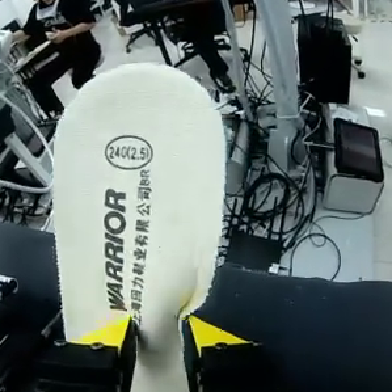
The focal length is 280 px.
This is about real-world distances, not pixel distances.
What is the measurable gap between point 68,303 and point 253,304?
0.222 m

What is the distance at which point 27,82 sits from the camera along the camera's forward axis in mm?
1699

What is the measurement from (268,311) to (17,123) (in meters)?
1.792

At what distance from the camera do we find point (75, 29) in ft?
5.418

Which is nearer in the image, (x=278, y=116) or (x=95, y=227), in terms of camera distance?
(x=95, y=227)

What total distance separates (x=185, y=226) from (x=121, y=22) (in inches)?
147.65

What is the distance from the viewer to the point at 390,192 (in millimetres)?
1093

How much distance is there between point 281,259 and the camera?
3.256 ft

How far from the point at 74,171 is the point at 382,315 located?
0.322 meters

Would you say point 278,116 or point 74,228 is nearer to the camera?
point 74,228

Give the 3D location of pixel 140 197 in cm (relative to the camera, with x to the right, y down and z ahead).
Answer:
(-1.9, 0.0, 9.6)

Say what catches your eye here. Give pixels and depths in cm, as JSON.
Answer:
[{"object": "cream insole", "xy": [140, 201], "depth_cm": 9.7}]

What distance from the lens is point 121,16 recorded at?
9.641 feet

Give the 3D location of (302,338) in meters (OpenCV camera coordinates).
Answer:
(0.116, 0.145, 0.247)

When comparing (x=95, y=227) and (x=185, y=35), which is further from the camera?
(x=185, y=35)

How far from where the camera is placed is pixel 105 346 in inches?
3.03

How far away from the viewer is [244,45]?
219.8 centimetres

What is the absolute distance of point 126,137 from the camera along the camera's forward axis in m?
0.094
